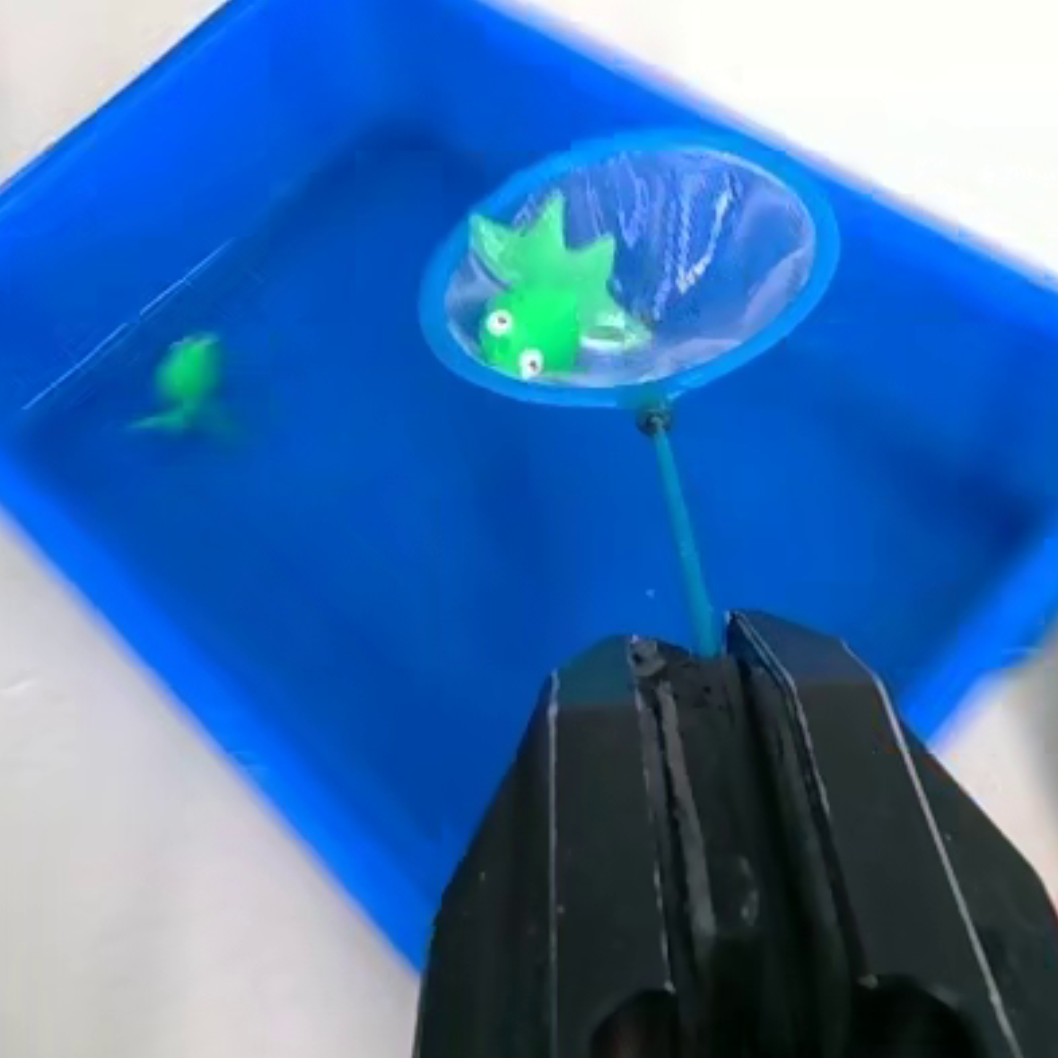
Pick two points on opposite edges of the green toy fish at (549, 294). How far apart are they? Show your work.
Actual size ≈ 3.0 cm
Edges: (530, 227), (572, 369)
Size in the image = √((572 − 530)² + (369 − 227)²) = 148 px
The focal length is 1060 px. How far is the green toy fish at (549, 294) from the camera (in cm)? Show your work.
Depth = focal length × actual size / size in the image = 1060 × 3.0 / 148 = 21.5 cm
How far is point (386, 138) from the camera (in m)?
0.36
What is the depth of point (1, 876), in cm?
28.6
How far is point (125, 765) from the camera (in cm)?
29.4
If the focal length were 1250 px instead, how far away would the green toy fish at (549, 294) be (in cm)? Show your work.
Depth = focal length × actual size / size in the image = 1250 × 3.0 / 148 = 25.3 cm
